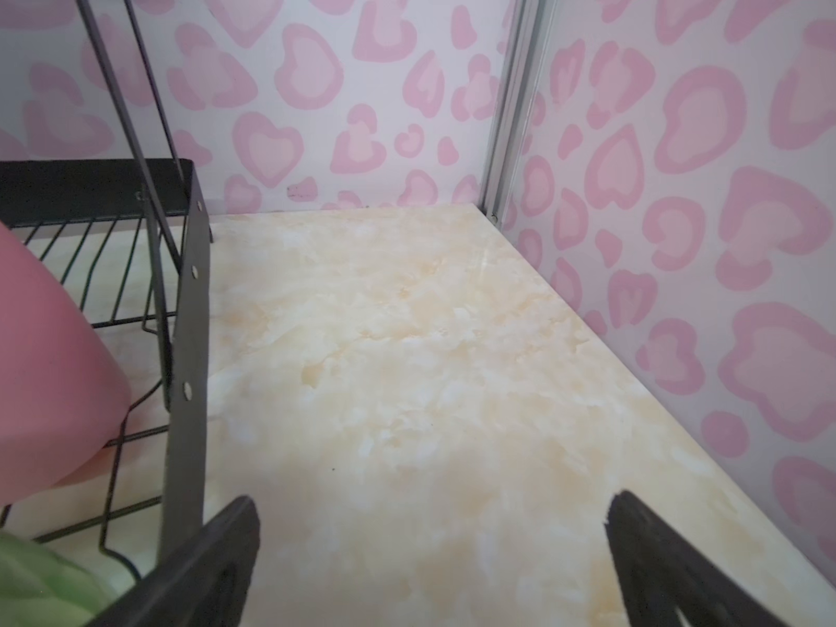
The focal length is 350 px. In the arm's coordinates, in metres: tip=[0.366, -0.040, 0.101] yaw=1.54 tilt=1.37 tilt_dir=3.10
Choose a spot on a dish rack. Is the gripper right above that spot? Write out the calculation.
Dish rack: pixel (86, 201)
Where the gripper would land: (408, 619)
Error right in the picture ≈ -0.291 m
Error up in the picture ≈ 0.252 m
Picture right, in the arm's axes = (cos(yaw), sin(yaw)) = (cos(1.54), sin(1.54)) = (0.031, 1.000)
Picture up, in the arm's axes = (-sin(yaw), cos(yaw)) = (-1.000, 0.031)
Move = error right × picture right + error up × picture up = -0.291 × (0.031, 1.000) + 0.252 × (-1.000, 0.031) = (-0.261, -0.283) m
Goal = tip + move = (0.366, -0.040) + (-0.261, -0.283) = (0.105, -0.323) m
Distance to move = √((-0.261)² + (-0.283)²) = 0.385 m
Lined up (within 0.02 m)? 0.385 ≥ 0.02, so no
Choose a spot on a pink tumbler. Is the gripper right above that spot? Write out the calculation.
Pink tumbler: pixel (31, 388)
Where the gripper would land: (408, 619)
Error right in the picture ≈ -0.147 m
Error up in the picture ≈ 0.044 m
Picture right, in the arm's axes = (cos(yaw), sin(yaw)) = (cos(1.54), sin(1.54)) = (0.031, 1.000)
Picture up, in the arm's axes = (-sin(yaw), cos(yaw)) = (-1.000, 0.031)
Move = error right × picture right + error up × picture up = -0.147 × (0.031, 1.000) + 0.044 × (-1.000, 0.031) = (-0.049, -0.146) m
Goal = tip + move = (0.366, -0.040) + (-0.049, -0.146) = (0.317, -0.186) m
Distance to move = √((-0.049)² + (-0.146)²) = 0.154 m
Lined up (within 0.02 m)? 0.154 ≥ 0.02, so no
